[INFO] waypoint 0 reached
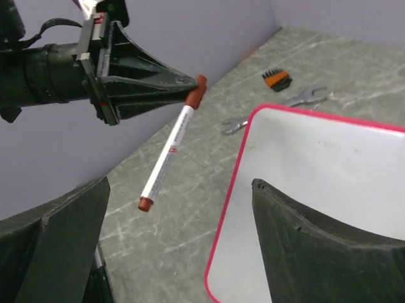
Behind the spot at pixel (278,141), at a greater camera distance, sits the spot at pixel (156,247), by 174 mm.
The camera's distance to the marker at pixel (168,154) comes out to 215 mm.
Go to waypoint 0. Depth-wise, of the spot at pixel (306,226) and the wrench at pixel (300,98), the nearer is the spot at pixel (306,226).
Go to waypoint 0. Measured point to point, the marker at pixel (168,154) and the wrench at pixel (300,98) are 432 mm apart.
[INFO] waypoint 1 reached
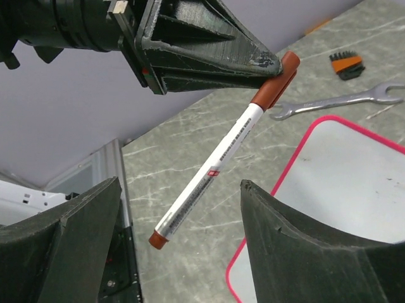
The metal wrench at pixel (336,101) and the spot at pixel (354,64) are 93 mm apart.
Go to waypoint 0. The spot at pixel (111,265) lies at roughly 528 mm from the camera.
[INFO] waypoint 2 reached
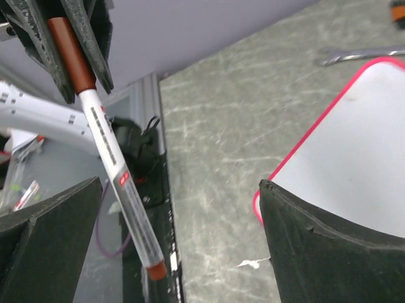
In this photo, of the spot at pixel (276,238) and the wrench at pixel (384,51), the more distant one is the wrench at pixel (384,51).
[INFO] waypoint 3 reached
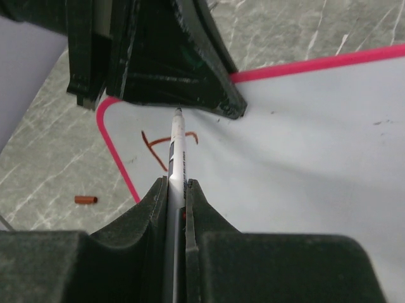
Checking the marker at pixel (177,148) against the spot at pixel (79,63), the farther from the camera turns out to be the marker at pixel (177,148).
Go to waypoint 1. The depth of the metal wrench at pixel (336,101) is 519 mm.
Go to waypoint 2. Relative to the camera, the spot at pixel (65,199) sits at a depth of 106 mm.
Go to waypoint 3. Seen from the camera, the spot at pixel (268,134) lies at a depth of 199 mm.
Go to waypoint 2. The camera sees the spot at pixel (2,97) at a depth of 411 mm.
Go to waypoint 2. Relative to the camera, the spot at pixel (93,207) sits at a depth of 136 mm.
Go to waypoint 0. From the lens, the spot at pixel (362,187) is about 269 mm away.
